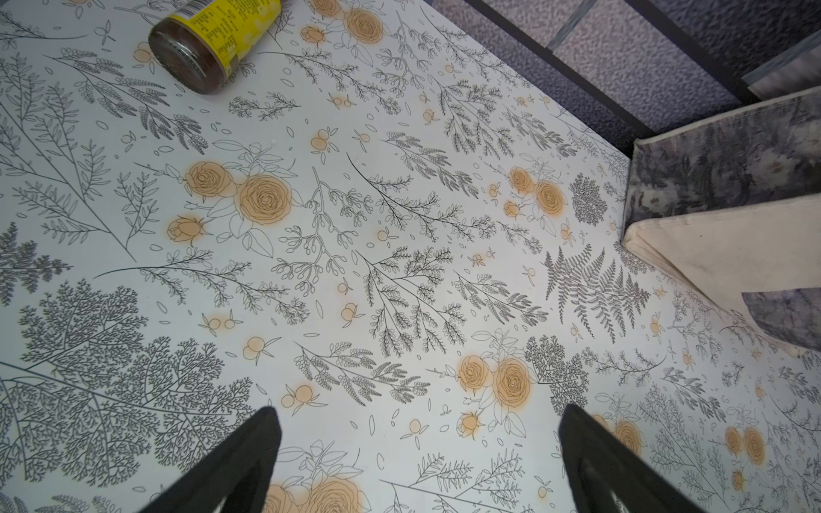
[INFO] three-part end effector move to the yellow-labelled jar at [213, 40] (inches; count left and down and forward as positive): [+5.5, -4.8, +7.1]
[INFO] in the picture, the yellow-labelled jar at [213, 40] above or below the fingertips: above
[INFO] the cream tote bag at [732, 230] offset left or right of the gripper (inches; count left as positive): -12.2
